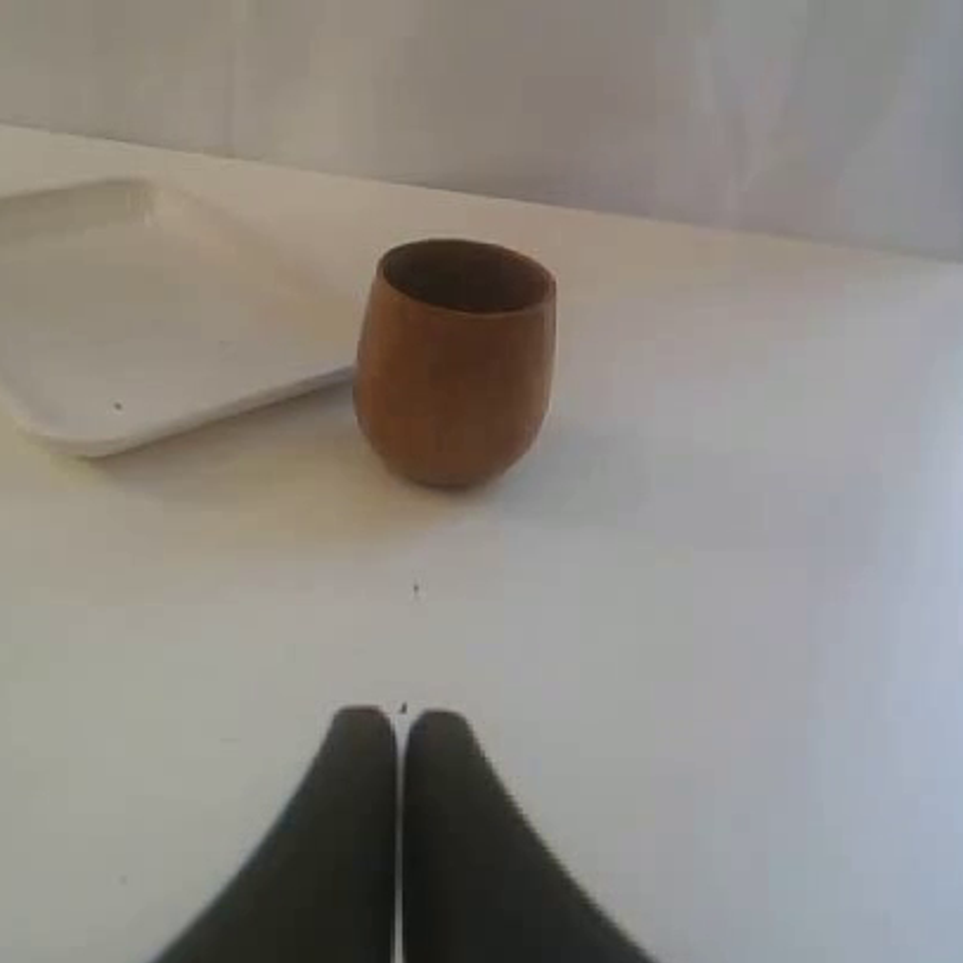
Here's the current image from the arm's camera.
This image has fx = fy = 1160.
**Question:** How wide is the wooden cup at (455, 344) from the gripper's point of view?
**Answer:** ~7.0 cm

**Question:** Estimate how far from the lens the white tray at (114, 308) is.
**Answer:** ~54.1 cm

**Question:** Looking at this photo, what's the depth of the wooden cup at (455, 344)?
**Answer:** ~39.7 cm

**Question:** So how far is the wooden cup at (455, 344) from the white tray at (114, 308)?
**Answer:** ~21.1 cm

